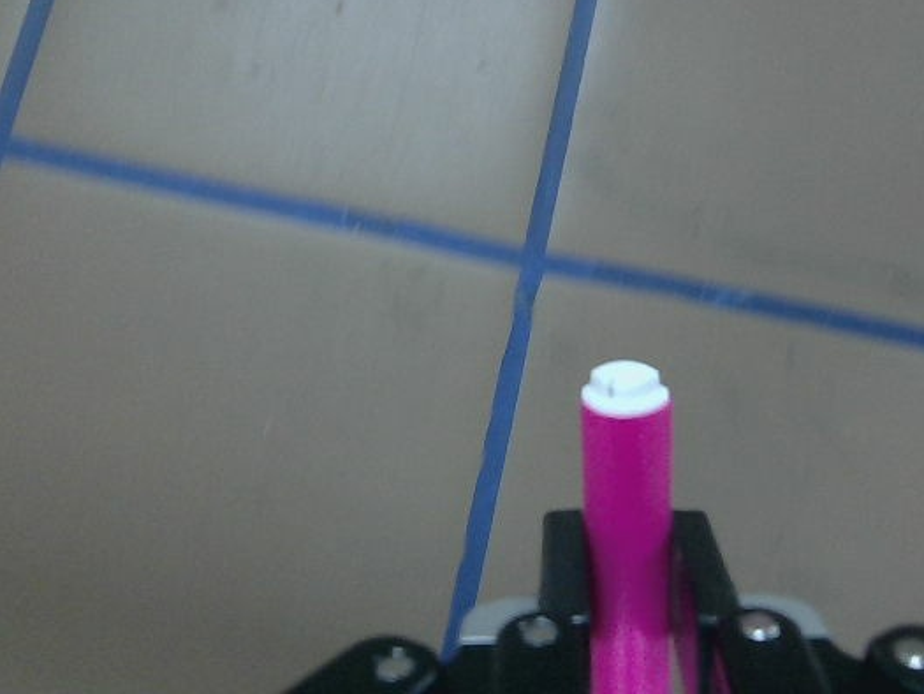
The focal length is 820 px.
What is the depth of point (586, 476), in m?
0.146
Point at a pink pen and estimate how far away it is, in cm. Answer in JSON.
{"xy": [625, 402], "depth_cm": 13.6}
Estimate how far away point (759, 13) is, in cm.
38.5
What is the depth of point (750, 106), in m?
0.378
